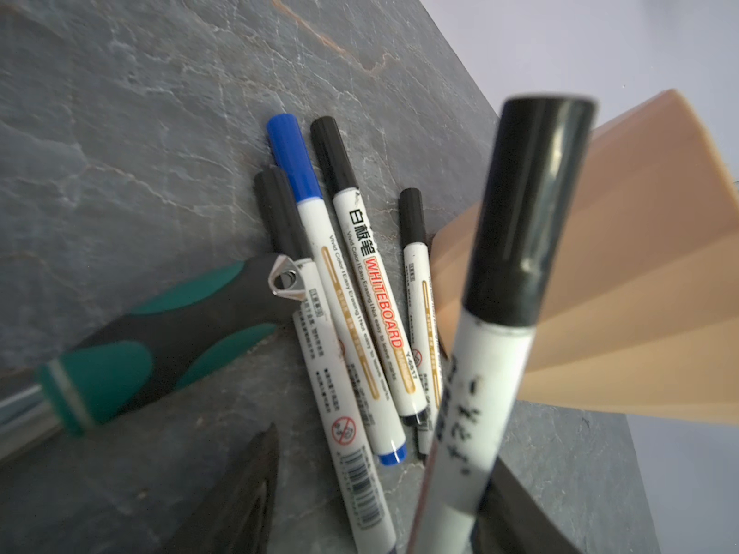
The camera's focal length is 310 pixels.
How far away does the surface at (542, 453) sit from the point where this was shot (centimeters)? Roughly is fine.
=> Roughly 25 cm from the viewpoint.
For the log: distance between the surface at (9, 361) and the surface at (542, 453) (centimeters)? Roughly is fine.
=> ~31 cm
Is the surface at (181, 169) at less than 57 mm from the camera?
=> no
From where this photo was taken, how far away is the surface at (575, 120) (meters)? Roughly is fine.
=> The camera is 0.05 m from the surface at (575, 120).
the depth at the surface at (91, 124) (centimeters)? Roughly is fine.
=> That's 9 cm.
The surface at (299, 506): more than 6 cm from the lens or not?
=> yes
